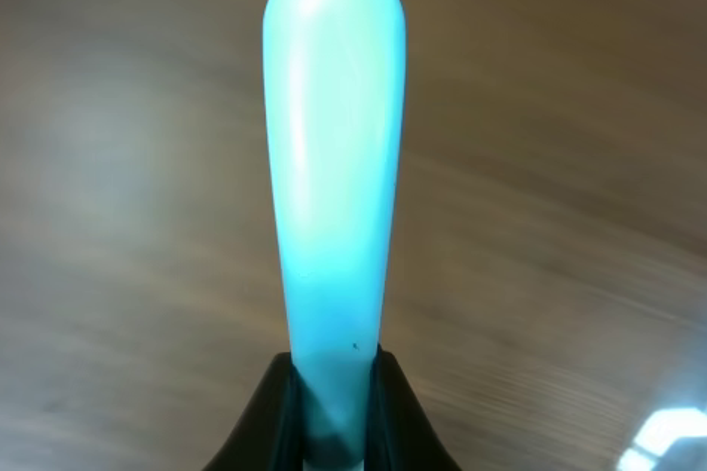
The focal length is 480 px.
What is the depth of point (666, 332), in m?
0.308
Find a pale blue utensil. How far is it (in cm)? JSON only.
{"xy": [334, 27], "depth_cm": 6.6}
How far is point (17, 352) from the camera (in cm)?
25.1
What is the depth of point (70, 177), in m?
0.263
